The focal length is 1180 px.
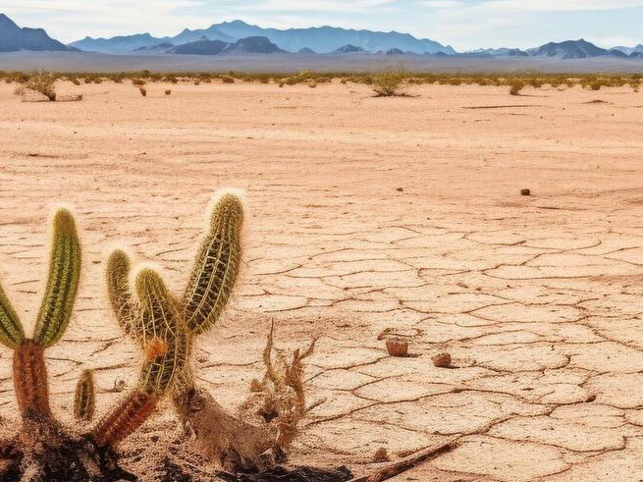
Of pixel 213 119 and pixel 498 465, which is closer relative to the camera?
pixel 498 465

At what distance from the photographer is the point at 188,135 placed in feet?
41.7

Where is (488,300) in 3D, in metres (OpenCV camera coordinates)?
(0.67, 0.24, 4.67)

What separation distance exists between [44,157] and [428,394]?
24.7ft

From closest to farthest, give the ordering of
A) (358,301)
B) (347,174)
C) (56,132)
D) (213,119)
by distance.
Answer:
(358,301) < (347,174) < (56,132) < (213,119)

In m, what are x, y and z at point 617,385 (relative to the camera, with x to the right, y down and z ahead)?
(0.90, 0.43, 3.53)

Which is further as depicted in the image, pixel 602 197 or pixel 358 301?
pixel 602 197

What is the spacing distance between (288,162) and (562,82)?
2461 cm

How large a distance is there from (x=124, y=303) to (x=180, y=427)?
44cm

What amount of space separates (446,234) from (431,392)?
2830 mm

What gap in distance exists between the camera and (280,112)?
17707 millimetres

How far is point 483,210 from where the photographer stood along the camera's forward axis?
23.4 ft

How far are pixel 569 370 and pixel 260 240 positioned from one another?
2648 millimetres

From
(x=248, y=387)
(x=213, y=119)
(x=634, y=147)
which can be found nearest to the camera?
(x=248, y=387)

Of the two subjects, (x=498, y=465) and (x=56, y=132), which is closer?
(x=498, y=465)

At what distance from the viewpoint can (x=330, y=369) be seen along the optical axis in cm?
375

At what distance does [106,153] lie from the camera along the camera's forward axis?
35.2 feet

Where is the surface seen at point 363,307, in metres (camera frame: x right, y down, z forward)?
(0.17, 0.26, 4.56)

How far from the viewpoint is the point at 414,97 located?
22544 mm

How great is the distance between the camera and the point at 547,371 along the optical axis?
3.69 metres

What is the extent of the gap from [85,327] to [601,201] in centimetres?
406

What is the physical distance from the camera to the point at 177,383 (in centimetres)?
260

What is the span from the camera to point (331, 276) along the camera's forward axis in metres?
5.14
